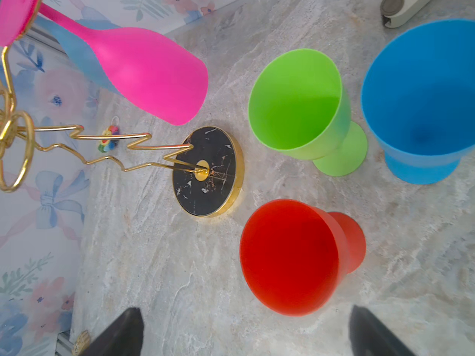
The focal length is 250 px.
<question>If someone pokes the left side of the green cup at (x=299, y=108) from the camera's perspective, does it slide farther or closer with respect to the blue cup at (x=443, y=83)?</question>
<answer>closer</answer>
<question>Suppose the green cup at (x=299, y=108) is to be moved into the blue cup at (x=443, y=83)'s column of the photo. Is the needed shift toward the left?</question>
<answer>no</answer>
